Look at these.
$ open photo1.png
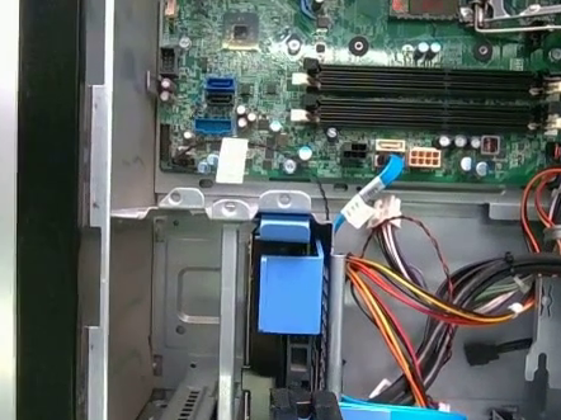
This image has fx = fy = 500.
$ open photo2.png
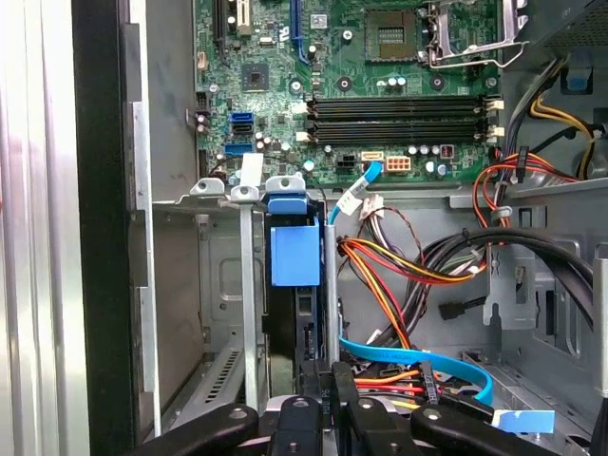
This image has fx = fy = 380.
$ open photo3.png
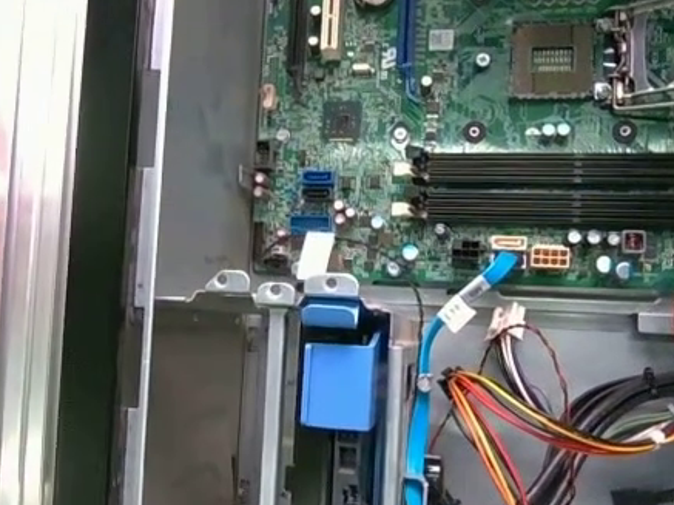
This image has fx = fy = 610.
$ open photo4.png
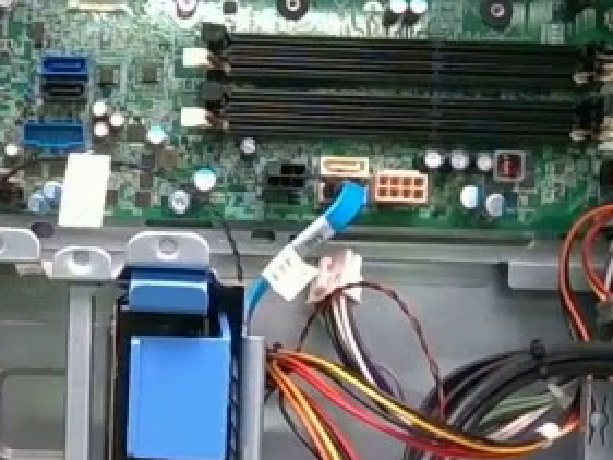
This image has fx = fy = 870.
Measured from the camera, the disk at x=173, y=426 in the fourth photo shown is 179 mm away.
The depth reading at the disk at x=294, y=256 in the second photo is 167 mm.
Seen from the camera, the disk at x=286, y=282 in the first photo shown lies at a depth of 169 mm.
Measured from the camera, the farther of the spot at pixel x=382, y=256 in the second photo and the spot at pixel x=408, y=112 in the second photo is the spot at pixel x=408, y=112 in the second photo.
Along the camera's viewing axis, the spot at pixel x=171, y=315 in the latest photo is 181 mm out.
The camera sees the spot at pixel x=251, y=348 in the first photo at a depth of 174 mm.
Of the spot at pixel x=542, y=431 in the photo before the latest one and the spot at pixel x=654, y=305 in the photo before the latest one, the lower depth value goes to the spot at pixel x=542, y=431 in the photo before the latest one.
